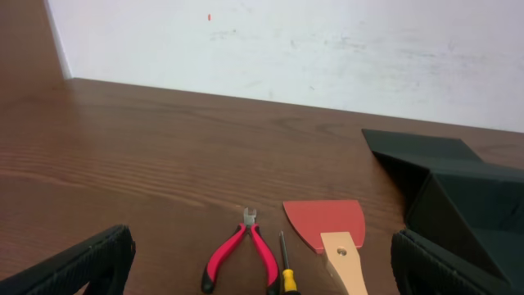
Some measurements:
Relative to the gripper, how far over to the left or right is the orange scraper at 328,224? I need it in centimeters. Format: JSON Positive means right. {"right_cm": 7.4}
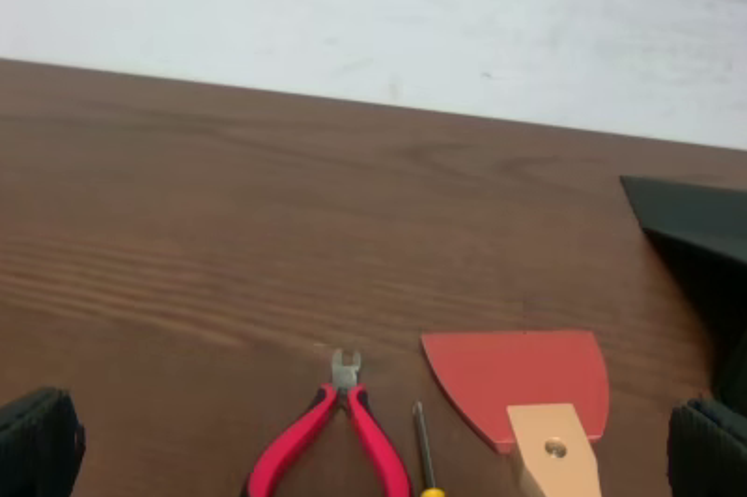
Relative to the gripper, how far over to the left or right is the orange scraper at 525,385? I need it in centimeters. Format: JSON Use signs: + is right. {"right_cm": 7.4}
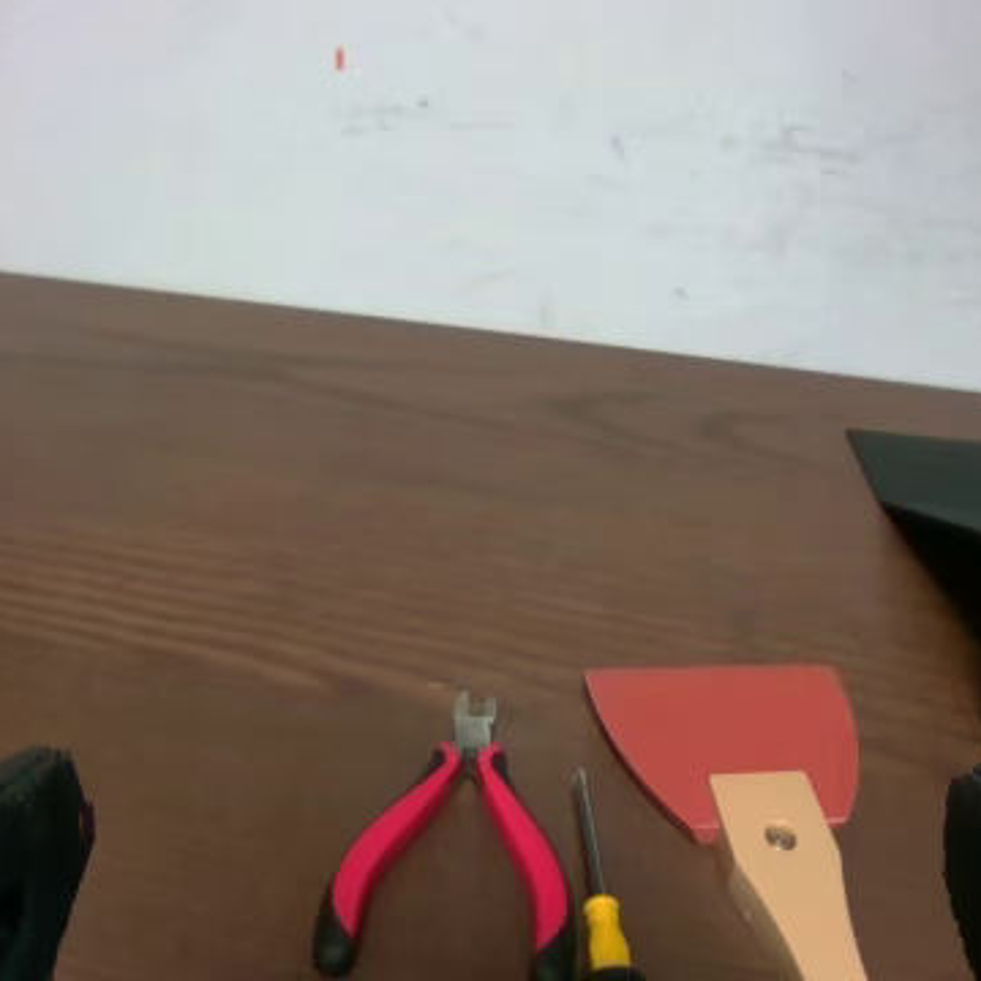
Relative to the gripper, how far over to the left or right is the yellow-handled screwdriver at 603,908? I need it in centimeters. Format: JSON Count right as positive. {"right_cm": 2.3}
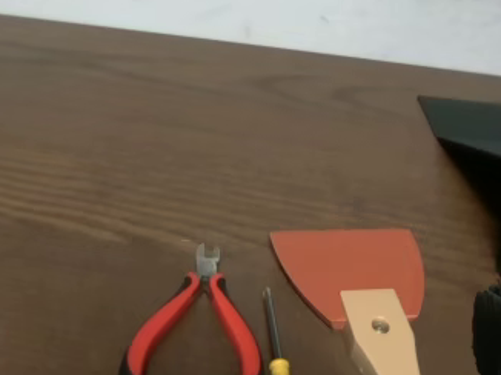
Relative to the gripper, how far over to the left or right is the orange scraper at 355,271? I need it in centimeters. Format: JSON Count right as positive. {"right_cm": 7.5}
